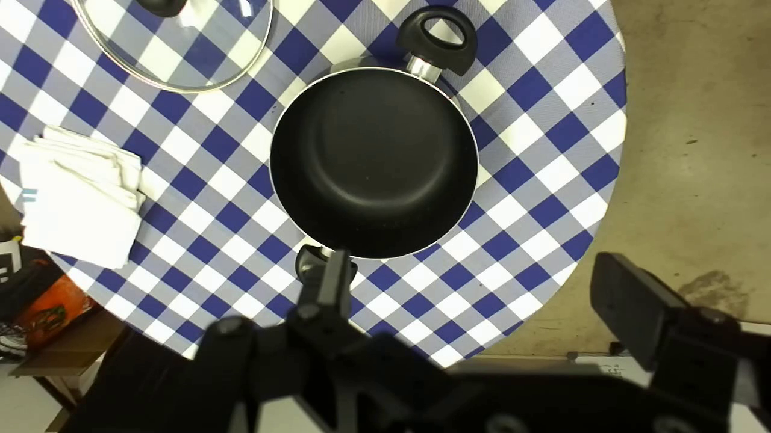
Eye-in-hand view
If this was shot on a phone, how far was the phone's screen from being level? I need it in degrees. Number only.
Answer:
30
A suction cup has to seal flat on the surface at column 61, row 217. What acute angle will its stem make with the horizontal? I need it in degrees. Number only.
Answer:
88
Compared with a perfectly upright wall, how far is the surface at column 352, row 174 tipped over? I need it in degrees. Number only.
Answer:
90
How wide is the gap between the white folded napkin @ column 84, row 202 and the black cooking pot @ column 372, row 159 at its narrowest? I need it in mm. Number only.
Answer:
229
